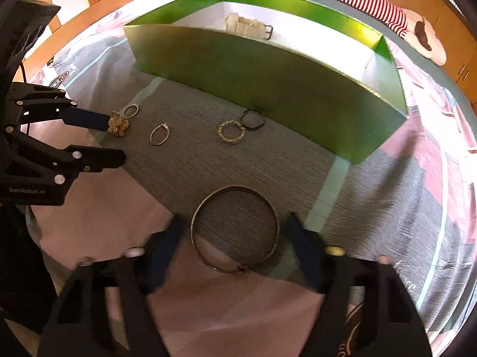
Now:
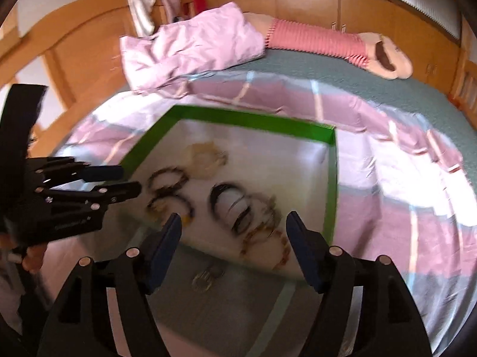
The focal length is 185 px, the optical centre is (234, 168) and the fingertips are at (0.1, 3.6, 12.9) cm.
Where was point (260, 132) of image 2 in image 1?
[307, 21]
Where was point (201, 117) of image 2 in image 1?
[245, 0]
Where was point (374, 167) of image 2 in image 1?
[412, 95]
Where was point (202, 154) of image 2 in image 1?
[245, 24]
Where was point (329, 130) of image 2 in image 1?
[378, 34]
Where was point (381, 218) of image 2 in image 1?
[421, 132]
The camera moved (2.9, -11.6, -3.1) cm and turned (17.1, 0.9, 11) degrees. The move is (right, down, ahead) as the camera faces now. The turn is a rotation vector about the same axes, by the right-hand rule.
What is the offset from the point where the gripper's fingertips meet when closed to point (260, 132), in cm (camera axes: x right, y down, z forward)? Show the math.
In image 1: (307, 21)
Lens distortion: too large to triangulate
Depth by eye ≈ 28.8 cm
Right of the camera ≈ 4.2 cm
Down from the camera ≈ -5.6 cm
From the fingertips = (right, down, depth) − fingertips = (4.2, -5.6, 28.8) − (0.1, 3.6, 12.9) = (4.1, -9.2, 15.9) cm
Between the fingers? no
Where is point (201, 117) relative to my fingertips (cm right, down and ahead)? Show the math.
In image 1: (245, 0)
Lens distortion: too large to triangulate
Depth by eye ≈ 31.3 cm
Right of the camera ≈ -5.8 cm
Down from the camera ≈ -8.9 cm
From the fingertips = (right, down, depth) − fingertips = (-5.8, -8.9, 31.3) − (0.1, 3.6, 12.9) = (-5.9, -12.5, 18.4) cm
Between the fingers? no
